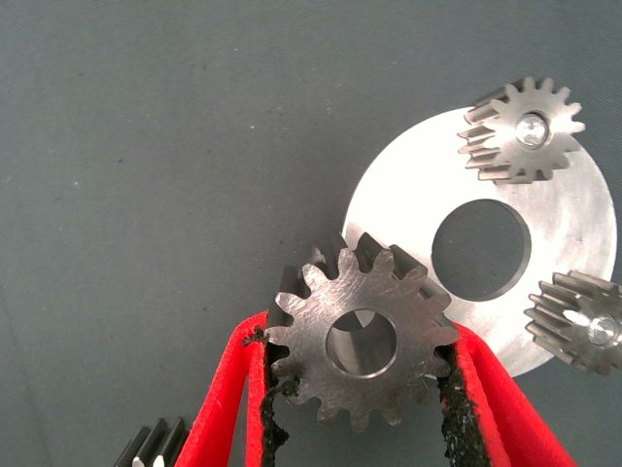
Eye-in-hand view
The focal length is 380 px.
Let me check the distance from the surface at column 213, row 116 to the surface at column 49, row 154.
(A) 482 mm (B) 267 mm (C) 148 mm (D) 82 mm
D
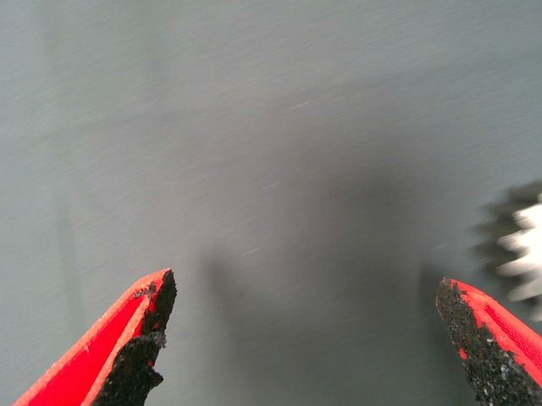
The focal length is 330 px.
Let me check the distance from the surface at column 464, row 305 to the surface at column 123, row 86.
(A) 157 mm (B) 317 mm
A
